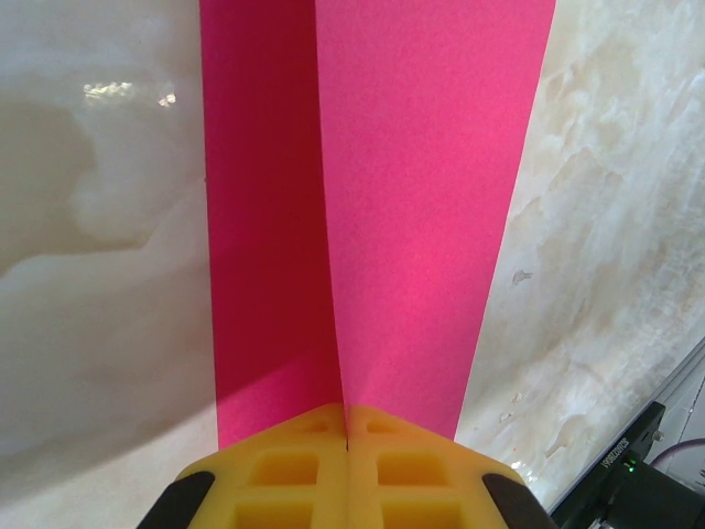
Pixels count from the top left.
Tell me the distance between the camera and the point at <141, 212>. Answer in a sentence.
I'd estimate 75 mm.
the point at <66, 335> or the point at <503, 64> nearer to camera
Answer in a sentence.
I'd say the point at <66, 335>.
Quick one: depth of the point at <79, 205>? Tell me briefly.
Maybe 69 mm.
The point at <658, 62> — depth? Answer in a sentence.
The camera is 179 mm from the point at <658, 62>.
